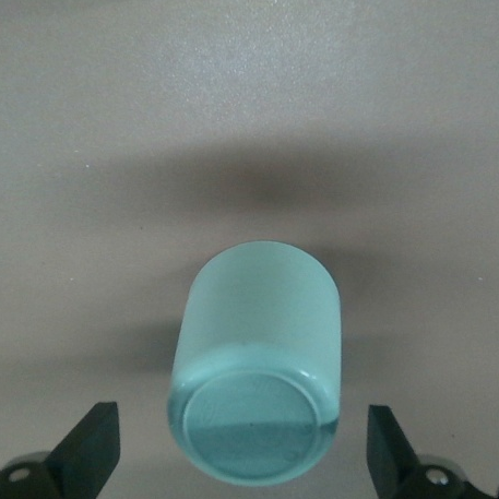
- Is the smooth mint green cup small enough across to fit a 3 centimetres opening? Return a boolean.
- False
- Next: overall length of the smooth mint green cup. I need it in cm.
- About 10.2 centimetres
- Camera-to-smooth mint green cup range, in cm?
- About 13.0 centimetres
